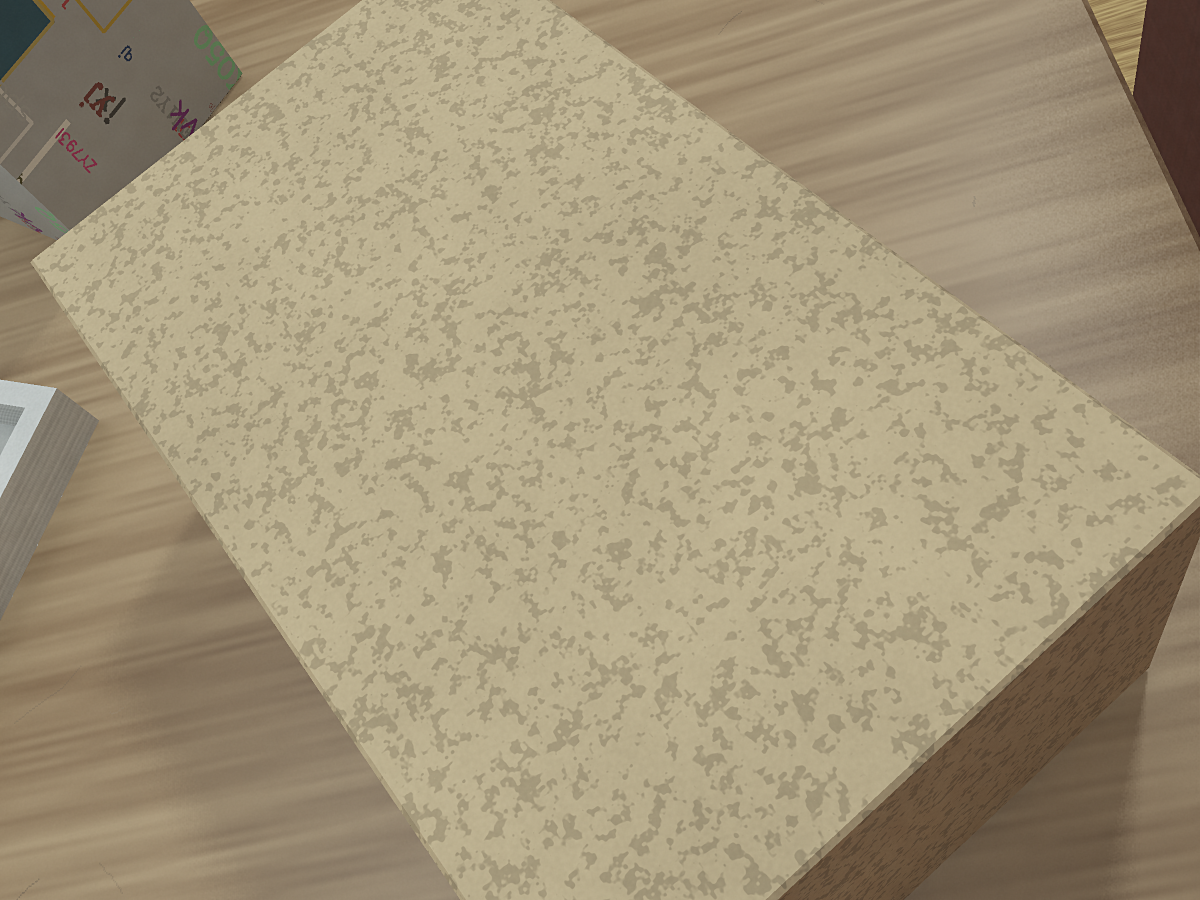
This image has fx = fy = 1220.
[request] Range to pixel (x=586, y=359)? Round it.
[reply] around 0.19m
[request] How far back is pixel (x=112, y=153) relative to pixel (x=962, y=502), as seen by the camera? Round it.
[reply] around 0.17m
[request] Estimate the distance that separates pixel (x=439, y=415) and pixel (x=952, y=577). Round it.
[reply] around 0.08m
